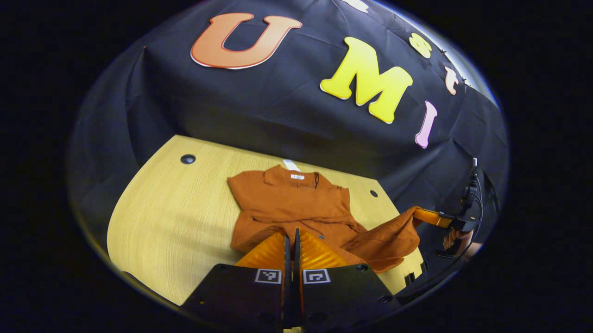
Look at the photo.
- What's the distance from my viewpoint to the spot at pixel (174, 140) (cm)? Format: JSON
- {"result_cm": 44.6}
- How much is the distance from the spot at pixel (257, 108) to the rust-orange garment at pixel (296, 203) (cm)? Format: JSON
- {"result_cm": 34.7}
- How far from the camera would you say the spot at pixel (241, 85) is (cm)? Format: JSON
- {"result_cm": 35.2}
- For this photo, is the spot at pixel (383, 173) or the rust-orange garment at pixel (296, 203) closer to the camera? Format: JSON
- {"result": "rust-orange garment at pixel (296, 203)"}
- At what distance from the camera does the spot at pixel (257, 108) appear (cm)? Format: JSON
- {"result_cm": 41.6}
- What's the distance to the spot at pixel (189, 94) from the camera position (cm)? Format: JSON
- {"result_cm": 32.5}
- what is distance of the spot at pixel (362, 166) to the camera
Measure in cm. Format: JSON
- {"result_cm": 68.6}
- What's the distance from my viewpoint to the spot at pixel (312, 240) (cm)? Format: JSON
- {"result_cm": 10.9}
